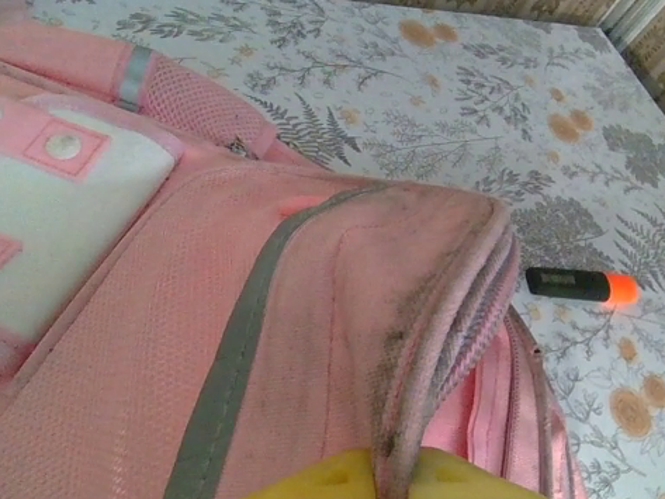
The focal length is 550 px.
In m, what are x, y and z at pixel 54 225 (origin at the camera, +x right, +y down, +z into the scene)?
(-0.104, -0.009, 0.215)

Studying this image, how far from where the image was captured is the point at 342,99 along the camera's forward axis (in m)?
0.465

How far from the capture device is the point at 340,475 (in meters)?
0.080

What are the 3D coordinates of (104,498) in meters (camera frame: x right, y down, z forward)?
(-0.062, 0.068, 0.151)

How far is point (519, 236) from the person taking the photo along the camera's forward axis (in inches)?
17.82

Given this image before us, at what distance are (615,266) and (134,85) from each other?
1.355ft

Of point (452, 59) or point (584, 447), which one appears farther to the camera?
point (452, 59)

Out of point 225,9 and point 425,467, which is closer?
point 425,467

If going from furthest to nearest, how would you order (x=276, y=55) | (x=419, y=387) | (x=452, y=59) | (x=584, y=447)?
(x=452, y=59)
(x=276, y=55)
(x=584, y=447)
(x=419, y=387)

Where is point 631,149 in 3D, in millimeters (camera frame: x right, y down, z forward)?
(338, -113, 592)

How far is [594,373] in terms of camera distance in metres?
0.399

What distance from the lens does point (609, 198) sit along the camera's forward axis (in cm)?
52.7

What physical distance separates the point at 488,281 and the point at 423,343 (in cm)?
2.1

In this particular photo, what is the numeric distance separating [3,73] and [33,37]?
47 millimetres

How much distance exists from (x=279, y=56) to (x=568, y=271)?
0.969 ft

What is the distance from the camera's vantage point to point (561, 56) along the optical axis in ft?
2.115

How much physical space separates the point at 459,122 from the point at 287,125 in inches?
6.76

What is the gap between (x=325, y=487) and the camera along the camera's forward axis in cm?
7.6

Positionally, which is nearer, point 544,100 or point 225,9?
point 225,9

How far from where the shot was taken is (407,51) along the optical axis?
1.751 ft

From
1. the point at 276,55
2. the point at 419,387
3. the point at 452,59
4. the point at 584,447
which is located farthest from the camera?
the point at 452,59

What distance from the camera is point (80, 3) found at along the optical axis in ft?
1.376

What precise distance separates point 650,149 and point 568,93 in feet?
0.387
